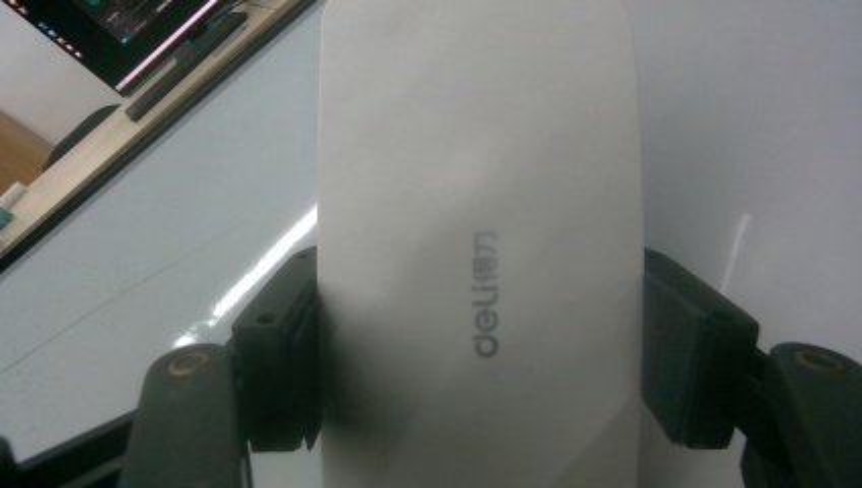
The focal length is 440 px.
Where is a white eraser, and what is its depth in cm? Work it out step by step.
Position in the image: (476, 202)
Endpoints: (320, 244), (641, 244)
Apparent size = 641 - 320 = 321 px
Real size: about 6.3 cm
Distance from the camera = focal length * real size / apparent size = 440 * 6.3 / 321 = 8.6 cm
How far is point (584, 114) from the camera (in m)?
0.088
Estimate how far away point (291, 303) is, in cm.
7.7
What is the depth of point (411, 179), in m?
0.087
